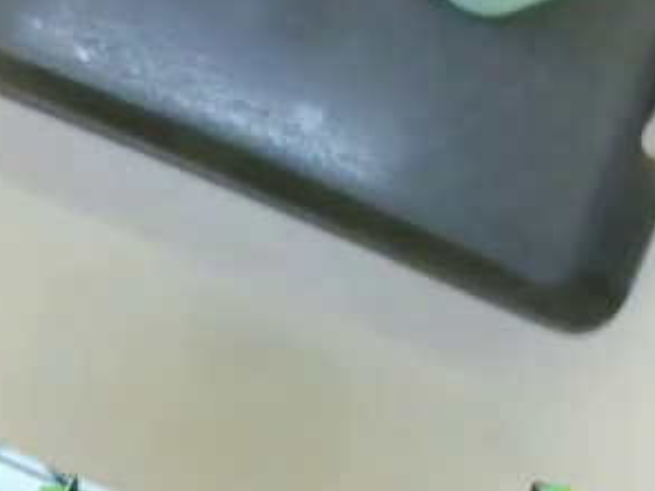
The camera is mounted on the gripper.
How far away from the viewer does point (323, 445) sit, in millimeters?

391 millimeters

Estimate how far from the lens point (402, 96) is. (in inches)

15.1 inches

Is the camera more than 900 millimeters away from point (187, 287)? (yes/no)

no

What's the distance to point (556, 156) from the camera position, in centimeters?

39.6 centimeters

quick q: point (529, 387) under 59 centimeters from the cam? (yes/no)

yes

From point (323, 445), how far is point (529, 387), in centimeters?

11.2 centimeters

